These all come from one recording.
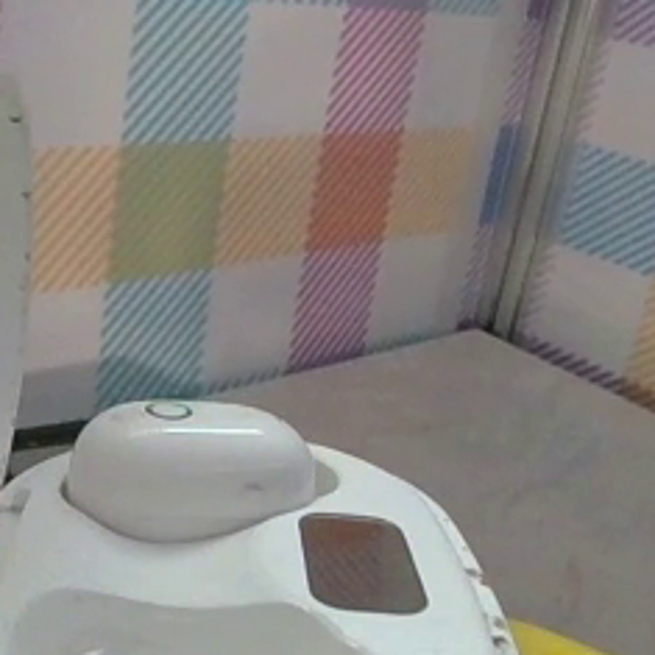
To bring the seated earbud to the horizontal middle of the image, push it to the right.
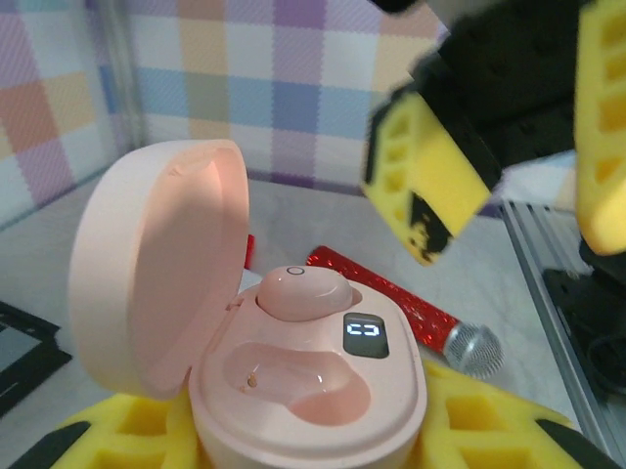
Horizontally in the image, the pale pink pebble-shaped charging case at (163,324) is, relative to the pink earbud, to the left.
